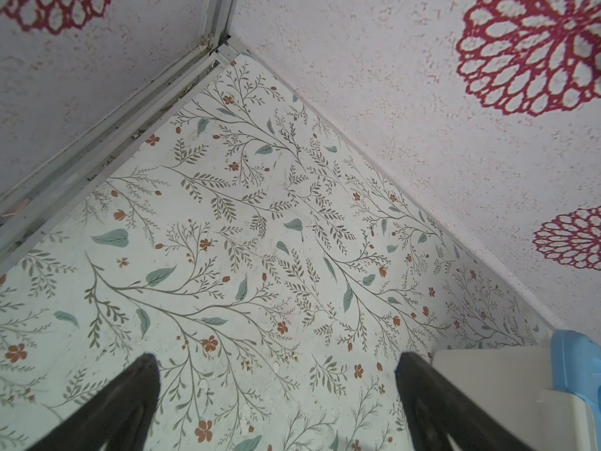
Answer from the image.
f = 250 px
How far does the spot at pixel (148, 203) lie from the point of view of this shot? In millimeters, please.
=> about 284mm
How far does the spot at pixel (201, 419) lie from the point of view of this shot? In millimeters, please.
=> about 253mm
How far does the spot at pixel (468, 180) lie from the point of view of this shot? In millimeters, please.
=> about 496mm
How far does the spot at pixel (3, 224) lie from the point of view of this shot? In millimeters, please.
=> about 246mm
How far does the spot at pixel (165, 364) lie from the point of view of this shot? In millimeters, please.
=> about 250mm
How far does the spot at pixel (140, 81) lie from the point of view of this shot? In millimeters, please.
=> about 359mm
